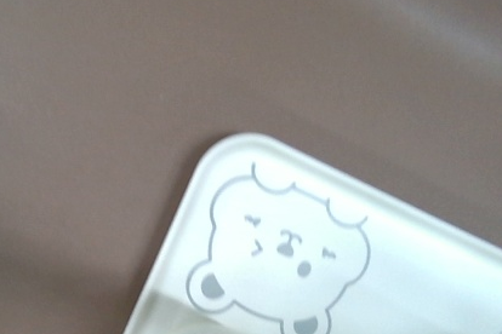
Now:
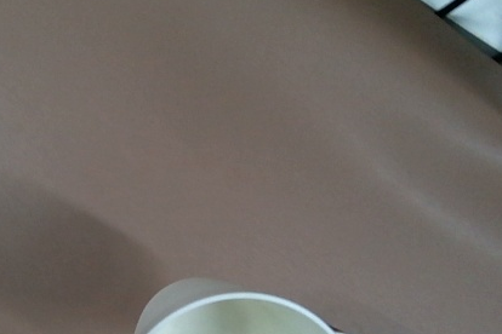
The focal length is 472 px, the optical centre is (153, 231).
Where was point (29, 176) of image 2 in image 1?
out of view
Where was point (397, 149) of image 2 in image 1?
out of view
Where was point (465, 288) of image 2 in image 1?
[402, 87]
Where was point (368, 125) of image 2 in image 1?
out of view
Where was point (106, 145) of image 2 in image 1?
out of view
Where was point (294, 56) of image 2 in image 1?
out of view
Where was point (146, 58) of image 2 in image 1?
out of view
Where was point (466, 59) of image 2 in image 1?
out of view
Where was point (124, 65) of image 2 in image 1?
out of view
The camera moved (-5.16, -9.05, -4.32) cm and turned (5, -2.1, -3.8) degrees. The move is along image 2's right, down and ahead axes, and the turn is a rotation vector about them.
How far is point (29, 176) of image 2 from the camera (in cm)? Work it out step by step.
In image 1: out of view, so can't triangulate
Depth ≈ 29.9 cm
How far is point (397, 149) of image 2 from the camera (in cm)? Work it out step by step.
In image 1: out of view, so can't triangulate
Depth ≈ 31.8 cm
